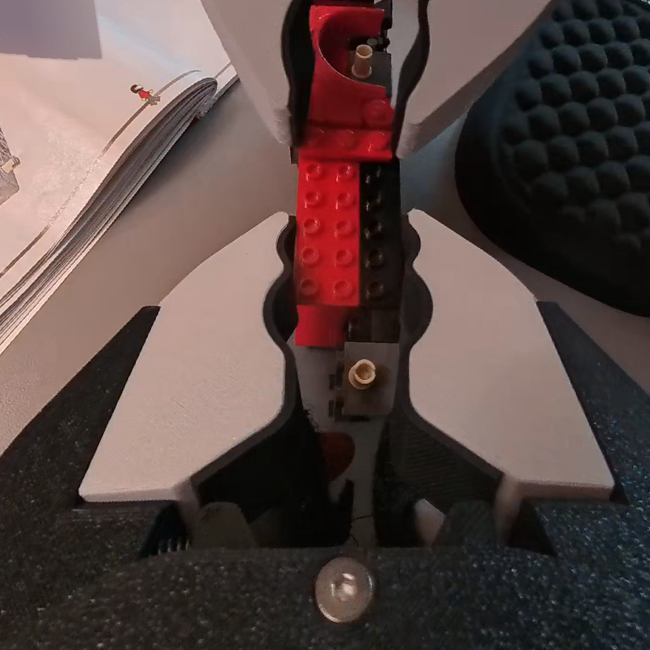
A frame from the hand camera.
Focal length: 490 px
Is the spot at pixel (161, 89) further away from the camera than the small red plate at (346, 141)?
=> Yep.
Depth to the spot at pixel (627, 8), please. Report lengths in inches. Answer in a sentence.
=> In camera coordinates, the spot at pixel (627, 8) has a depth of 8.7 in.
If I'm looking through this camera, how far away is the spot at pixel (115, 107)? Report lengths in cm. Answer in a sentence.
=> The camera sees the spot at pixel (115, 107) at a depth of 16.5 cm.
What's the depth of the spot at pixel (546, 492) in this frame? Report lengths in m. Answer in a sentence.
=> The spot at pixel (546, 492) lies at roughly 0.065 m from the camera.
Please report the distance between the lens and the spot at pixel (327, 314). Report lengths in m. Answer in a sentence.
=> The spot at pixel (327, 314) appears at a camera distance of 0.137 m.
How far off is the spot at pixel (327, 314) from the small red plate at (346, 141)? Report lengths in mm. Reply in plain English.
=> Straight-line distance, the small red plate at (346, 141) to the spot at pixel (327, 314): 47 mm.
